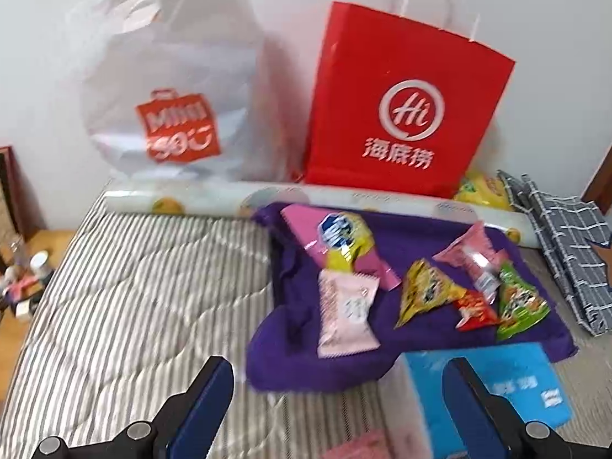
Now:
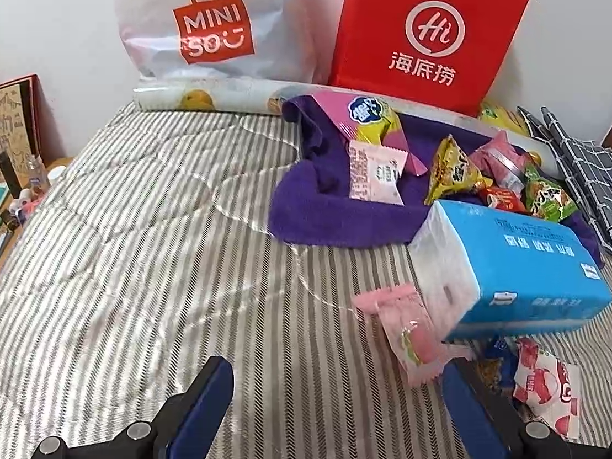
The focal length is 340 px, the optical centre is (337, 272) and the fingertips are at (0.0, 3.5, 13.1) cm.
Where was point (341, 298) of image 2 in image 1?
[315, 448]
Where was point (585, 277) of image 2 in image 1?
[545, 407]
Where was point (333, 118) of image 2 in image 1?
[303, 240]
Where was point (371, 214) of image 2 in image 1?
[340, 367]
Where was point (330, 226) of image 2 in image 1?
[302, 379]
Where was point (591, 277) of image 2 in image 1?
[552, 405]
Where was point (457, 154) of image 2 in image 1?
[429, 276]
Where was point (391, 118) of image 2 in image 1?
[362, 239]
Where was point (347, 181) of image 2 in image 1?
[318, 318]
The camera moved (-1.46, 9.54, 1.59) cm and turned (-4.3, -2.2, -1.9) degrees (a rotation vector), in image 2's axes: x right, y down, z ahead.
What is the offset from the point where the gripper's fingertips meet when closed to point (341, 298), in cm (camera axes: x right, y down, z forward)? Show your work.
Same point in image 1: (315, 448)
Lens distortion: too large to triangulate
Estimated depth: about 22.4 cm
Right of the camera = (x - centre x) * depth / focal length = (341 - 337) * 22.4 / 340 = 0.3 cm
Down from the camera = (y - centre y) * depth / focal length = (298 - 272) * 22.4 / 340 = 1.7 cm
Offset = (right, down, depth) - fingertips = (0.3, 1.7, 22.4) - (0.0, 3.5, 13.1) = (0.3, -1.8, 9.3) cm
Between the fingers? no
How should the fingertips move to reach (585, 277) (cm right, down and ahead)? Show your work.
Same point in image 1: (545, 407)
Lens distortion: too large to triangulate
Estimated depth: about 21.0 cm
Right of the camera: about 19.0 cm
Down from the camera: about 0.3 cm
Offset = (right, down, depth) - fingertips = (19.0, 0.3, 21.0) - (0.0, 3.5, 13.1) = (19.0, -3.2, 7.9) cm
Between the fingers? no
